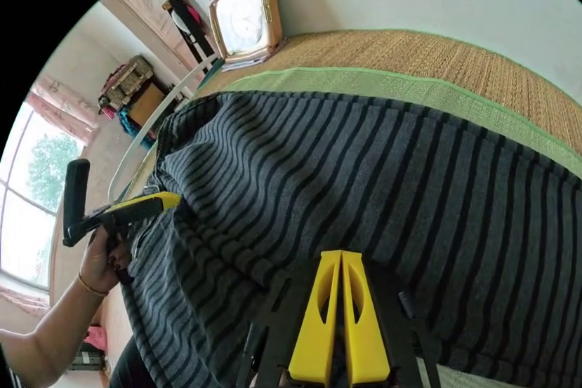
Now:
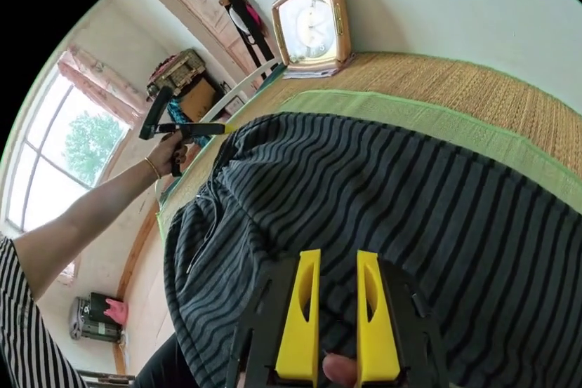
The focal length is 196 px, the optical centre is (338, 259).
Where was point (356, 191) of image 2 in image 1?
[270, 153]
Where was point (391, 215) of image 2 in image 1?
[300, 168]
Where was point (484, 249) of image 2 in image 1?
[394, 183]
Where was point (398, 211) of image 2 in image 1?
[307, 163]
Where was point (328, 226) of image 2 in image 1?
[246, 190]
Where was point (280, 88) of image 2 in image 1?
[219, 80]
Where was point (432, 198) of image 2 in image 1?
[340, 145]
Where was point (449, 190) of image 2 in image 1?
[358, 136]
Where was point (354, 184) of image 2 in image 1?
[268, 147]
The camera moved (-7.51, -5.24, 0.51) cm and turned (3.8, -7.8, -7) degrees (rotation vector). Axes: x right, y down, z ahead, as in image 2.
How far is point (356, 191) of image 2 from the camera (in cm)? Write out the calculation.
Match in image 1: (270, 153)
Lens distortion: too large to triangulate
Depth by eye ≈ 28.4 cm
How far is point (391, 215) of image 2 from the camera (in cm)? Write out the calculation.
Match in image 1: (300, 168)
Lens distortion: too large to triangulate
Depth by eye ≈ 26.0 cm
